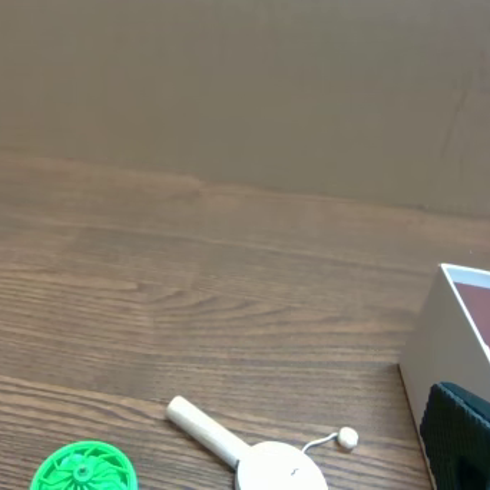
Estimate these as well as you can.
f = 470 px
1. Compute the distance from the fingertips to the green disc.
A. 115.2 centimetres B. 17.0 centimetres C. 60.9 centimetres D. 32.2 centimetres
B
